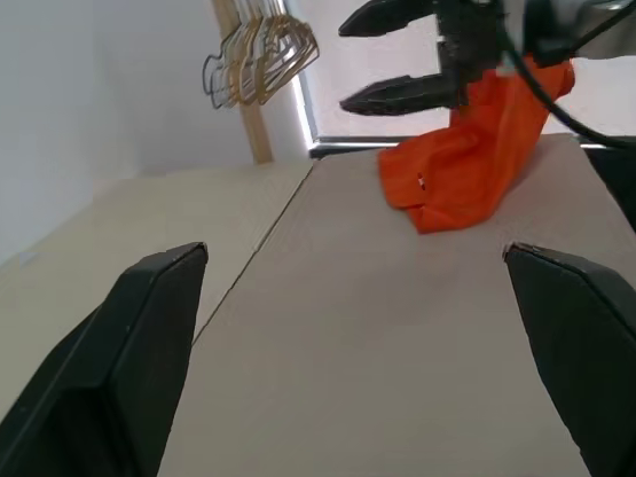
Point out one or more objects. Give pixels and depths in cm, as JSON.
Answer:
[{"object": "shorts", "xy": [468, 170], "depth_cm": 56.9}]

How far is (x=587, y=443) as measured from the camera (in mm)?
76

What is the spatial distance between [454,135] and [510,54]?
13.95 inches

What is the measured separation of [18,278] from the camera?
0.611m

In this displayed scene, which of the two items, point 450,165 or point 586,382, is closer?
point 586,382

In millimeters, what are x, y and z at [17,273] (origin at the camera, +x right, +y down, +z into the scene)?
(-424, 49, 625)

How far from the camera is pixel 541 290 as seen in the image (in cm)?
9.0

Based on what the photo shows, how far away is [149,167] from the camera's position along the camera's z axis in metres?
0.910

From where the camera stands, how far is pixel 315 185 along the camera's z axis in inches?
26.46

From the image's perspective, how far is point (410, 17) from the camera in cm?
33.3

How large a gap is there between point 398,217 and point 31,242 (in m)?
0.535

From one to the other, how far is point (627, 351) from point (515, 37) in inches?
10.82

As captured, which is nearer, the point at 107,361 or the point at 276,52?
the point at 107,361

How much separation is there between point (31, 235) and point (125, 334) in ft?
2.346

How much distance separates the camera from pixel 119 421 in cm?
6.3

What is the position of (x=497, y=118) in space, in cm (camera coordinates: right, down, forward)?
(22.2, -14.8, 55.4)

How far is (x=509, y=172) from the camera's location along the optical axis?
49.6cm

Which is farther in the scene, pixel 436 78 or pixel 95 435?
pixel 436 78
